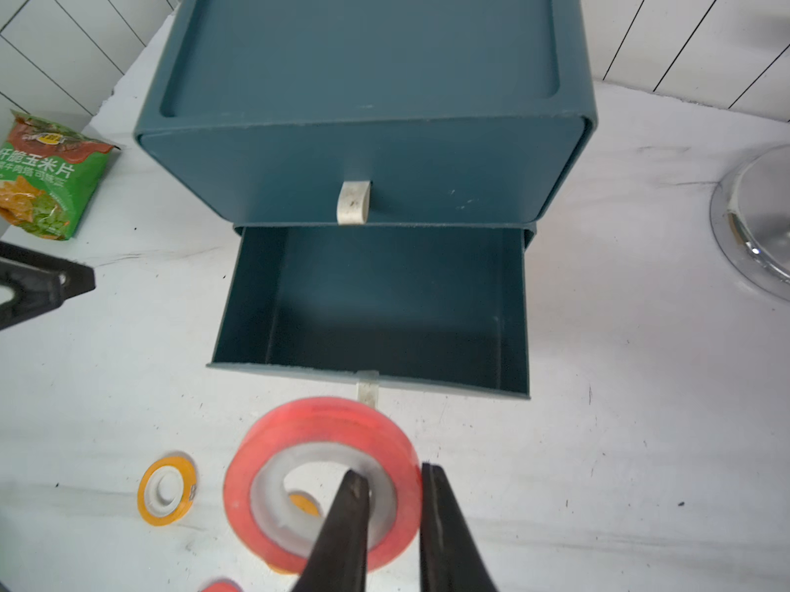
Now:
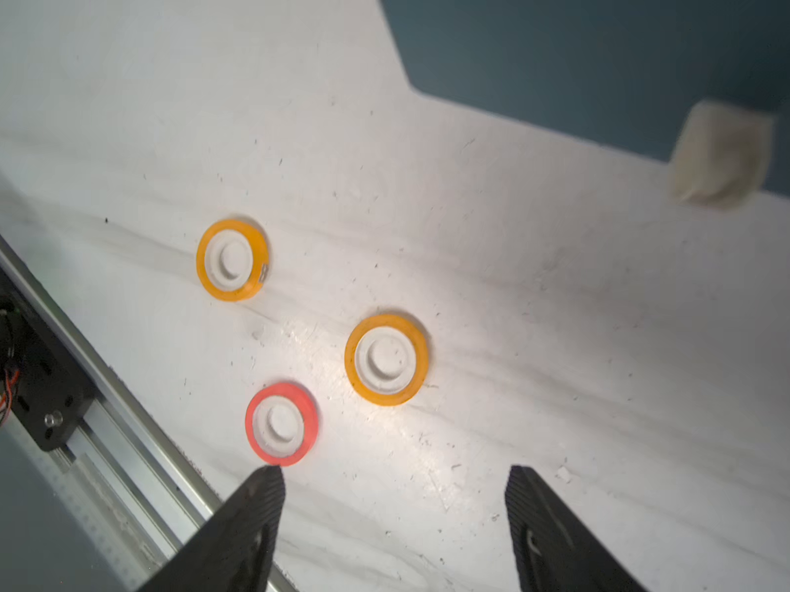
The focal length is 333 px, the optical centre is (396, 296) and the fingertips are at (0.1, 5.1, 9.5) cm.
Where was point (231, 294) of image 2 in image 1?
[167, 518]
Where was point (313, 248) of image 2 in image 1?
[229, 462]
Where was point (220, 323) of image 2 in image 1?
[158, 546]
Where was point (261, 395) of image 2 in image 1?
out of view
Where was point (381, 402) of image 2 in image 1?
[291, 570]
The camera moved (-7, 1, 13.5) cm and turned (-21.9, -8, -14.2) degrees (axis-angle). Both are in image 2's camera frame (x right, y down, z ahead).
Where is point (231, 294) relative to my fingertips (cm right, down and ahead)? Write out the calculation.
In image 1: (167, 518)
Lens distortion: small, but non-square pixels can throw off triangulation
Depth by eye: about 23.4 cm
Right of the camera = (x - centre x) * depth / focal length = (231 - 396) * 23.4 / 333 = -11.6 cm
Down from the camera = (y - centre y) * depth / focal length = (294 - 296) * 23.4 / 333 = -0.1 cm
From the fingertips = (right, down, depth) - fingertips = (-11.6, -0.1, 23.4) - (0.1, 5.1, 9.5) = (-11.7, -5.2, 13.9) cm
Would closing now pinch that exact spot? no
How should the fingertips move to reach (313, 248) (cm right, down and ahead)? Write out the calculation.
In image 1: (229, 462)
Lens distortion: small, but non-square pixels can throw off triangulation
Depth by eye: about 22.6 cm
Right of the camera: about -5.6 cm
Down from the camera: about -3.0 cm
From the fingertips = (right, down, depth) - fingertips = (-5.6, -3.0, 22.6) - (0.1, 5.1, 9.5) = (-5.7, -8.1, 13.1) cm
Would closing now pinch that exact spot? no
